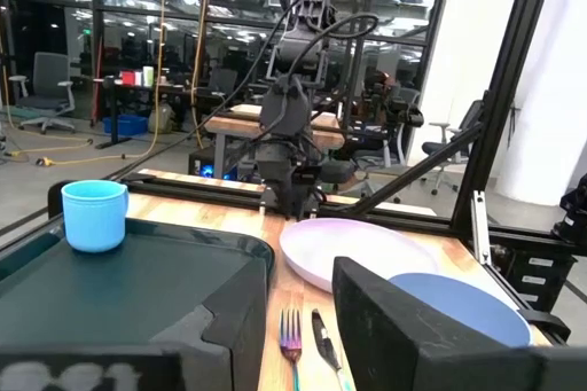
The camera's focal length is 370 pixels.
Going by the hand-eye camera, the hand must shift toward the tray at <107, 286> down.
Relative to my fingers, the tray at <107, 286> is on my left.
